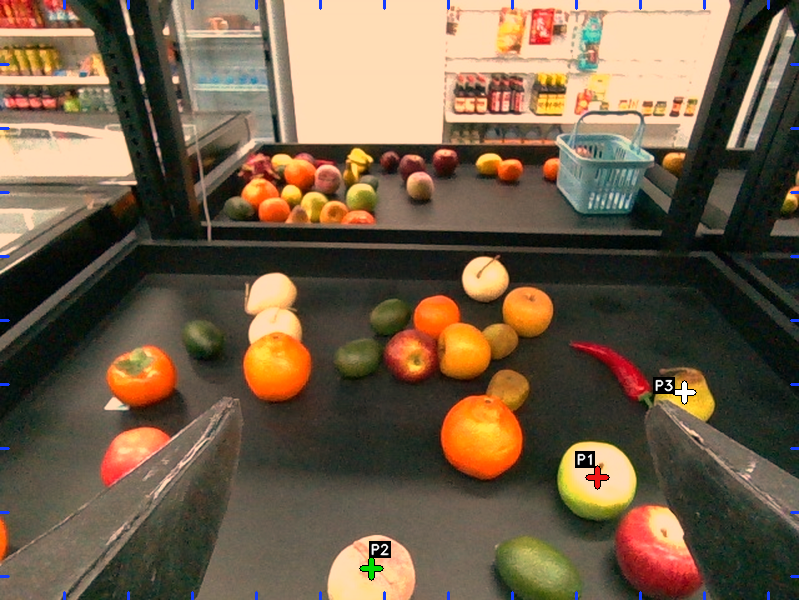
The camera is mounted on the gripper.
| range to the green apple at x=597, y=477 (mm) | 538 |
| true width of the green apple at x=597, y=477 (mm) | 85 |
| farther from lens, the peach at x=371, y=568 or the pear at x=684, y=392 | pear |
